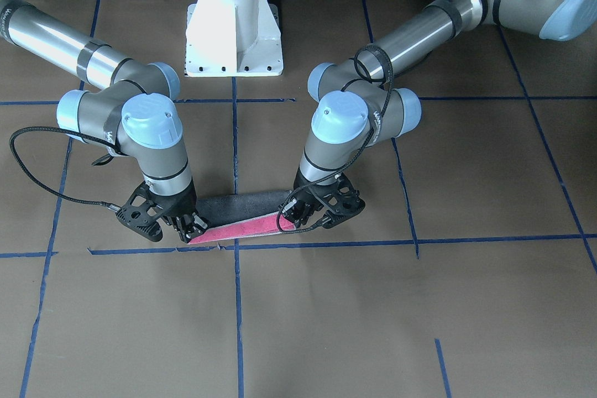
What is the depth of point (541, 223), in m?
0.887
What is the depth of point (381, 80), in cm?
71.9
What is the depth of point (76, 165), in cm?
89.7
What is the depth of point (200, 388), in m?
0.722
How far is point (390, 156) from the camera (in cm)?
94.9
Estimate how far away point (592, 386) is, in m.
0.752
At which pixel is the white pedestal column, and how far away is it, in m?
(224, 38), 1.005 m
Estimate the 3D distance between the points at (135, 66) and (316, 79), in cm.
32.8
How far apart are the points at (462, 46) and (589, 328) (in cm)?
79.5
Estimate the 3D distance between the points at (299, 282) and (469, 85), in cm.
74.3
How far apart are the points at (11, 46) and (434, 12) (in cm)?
104.8
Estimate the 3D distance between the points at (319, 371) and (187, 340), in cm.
26.6
